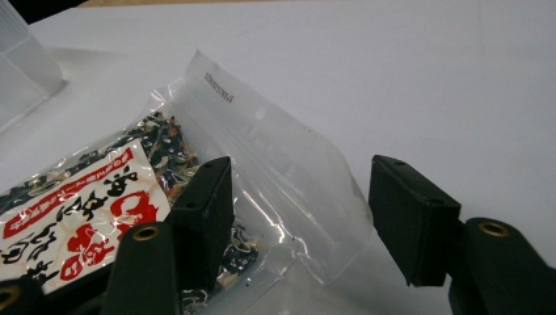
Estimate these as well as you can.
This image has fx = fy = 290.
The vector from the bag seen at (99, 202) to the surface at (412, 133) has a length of 17.1cm.
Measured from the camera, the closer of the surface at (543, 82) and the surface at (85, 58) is the surface at (543, 82).
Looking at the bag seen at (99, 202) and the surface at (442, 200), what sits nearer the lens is the surface at (442, 200).
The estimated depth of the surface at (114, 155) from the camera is 17.2cm.
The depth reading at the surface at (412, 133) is 15.4cm.
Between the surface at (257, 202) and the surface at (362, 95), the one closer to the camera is the surface at (257, 202).
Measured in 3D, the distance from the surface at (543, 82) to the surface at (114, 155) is 24.8cm.
